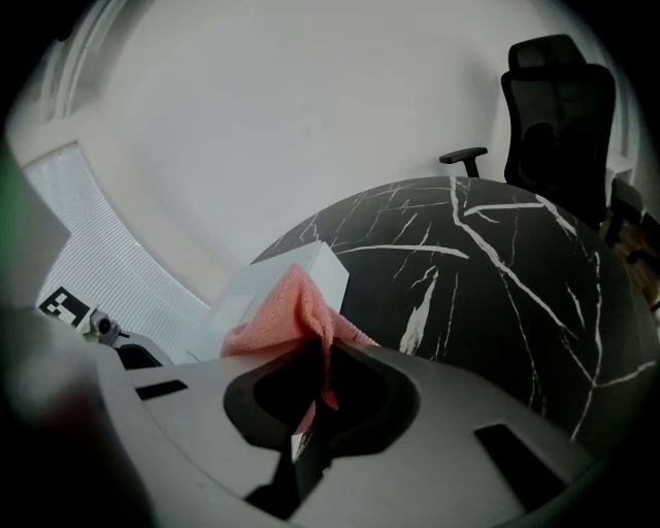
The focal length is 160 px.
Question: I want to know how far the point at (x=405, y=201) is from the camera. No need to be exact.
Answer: 24 cm.

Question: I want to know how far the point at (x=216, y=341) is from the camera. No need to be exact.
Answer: 15 cm.

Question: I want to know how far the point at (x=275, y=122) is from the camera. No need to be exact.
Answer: 51 cm.

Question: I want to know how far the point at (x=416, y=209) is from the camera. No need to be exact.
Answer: 21 cm.

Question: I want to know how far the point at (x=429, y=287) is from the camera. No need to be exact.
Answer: 12 cm.

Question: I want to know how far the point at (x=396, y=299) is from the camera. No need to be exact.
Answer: 13 cm.

